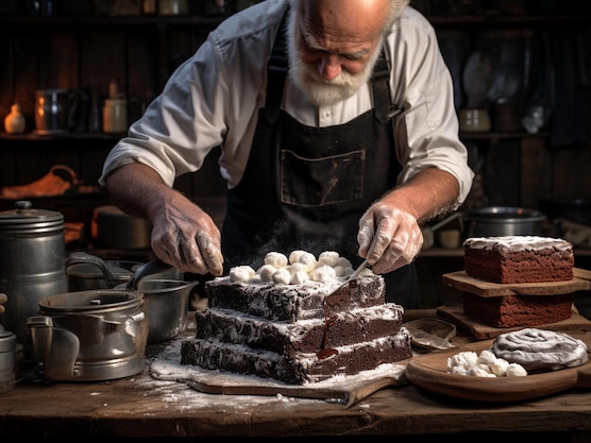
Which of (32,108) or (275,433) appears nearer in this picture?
(275,433)

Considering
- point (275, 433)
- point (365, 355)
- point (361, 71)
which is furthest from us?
point (361, 71)

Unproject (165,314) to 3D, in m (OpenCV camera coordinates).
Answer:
(-0.46, 0.33, 2.94)

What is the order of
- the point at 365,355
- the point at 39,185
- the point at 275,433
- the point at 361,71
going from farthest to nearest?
the point at 39,185, the point at 361,71, the point at 365,355, the point at 275,433

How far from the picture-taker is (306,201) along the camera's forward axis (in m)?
3.63

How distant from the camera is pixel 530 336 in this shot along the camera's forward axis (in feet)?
8.41

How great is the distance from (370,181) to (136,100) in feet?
12.3

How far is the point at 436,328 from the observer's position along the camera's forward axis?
3102 mm

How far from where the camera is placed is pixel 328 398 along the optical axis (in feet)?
7.72

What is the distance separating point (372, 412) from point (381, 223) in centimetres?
70

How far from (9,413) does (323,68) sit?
1642 millimetres

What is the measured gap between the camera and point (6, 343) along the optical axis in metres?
2.44

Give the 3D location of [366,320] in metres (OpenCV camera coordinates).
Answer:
(0.23, 0.32, 2.66)

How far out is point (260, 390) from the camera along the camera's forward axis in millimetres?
2410

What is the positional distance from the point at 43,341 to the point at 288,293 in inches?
29.3

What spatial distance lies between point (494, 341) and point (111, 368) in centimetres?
124

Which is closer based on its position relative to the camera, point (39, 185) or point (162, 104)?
point (162, 104)

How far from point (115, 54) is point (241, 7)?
4.17ft

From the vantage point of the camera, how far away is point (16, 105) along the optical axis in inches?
277

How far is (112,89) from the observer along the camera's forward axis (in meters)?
6.86

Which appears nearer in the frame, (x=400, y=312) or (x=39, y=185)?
(x=400, y=312)

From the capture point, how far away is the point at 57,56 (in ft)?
23.6

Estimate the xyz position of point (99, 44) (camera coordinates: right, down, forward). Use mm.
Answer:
(-1687, -1527, 7200)
